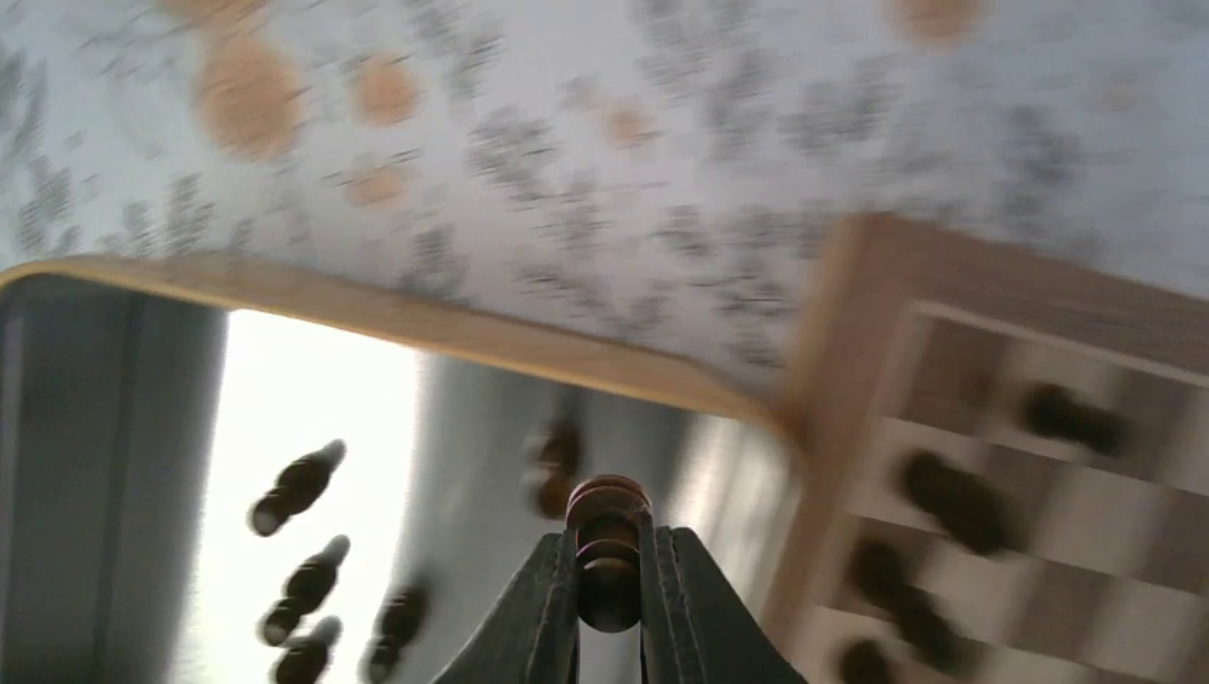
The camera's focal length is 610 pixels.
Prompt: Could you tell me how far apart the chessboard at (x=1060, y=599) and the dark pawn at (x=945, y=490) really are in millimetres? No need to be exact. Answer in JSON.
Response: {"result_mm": 68}

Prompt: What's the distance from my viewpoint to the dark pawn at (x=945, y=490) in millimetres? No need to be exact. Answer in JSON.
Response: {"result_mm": 161}

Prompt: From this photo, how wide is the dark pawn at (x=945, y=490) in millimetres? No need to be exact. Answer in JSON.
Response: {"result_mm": 16}

